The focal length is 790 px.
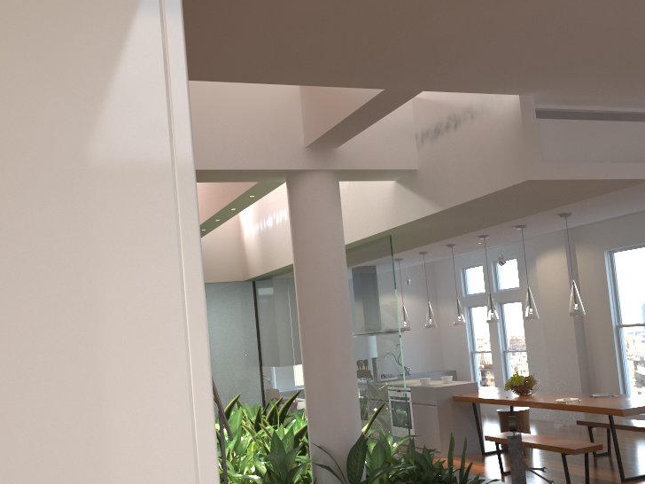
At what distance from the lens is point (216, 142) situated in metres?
4.56

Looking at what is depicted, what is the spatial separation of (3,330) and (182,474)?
1.03ft

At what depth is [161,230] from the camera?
116 cm

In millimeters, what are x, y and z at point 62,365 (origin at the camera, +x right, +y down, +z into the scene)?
(-353, 169, 1082)

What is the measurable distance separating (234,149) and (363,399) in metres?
2.64

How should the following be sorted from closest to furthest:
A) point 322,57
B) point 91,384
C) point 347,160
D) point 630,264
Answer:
point 91,384, point 322,57, point 347,160, point 630,264

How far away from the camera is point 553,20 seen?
3028 millimetres

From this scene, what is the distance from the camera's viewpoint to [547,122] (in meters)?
4.21

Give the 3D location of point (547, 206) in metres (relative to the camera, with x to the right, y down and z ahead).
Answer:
(1.44, -0.23, 4.97)

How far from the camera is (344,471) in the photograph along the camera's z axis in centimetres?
457

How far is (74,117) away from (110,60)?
0.10 meters

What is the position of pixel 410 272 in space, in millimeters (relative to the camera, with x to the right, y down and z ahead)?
(1603, 556, 14204)

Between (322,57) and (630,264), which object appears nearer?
(322,57)

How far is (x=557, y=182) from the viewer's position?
4090mm

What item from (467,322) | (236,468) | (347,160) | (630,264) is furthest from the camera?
(467,322)

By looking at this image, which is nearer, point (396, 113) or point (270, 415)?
point (396, 113)

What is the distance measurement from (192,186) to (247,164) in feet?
11.3

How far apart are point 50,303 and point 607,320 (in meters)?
10.0

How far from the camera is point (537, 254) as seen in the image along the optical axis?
11307 millimetres

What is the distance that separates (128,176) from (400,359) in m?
4.71

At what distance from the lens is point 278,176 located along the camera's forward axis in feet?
16.0

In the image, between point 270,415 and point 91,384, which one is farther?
point 270,415

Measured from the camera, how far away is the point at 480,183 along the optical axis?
4.36m
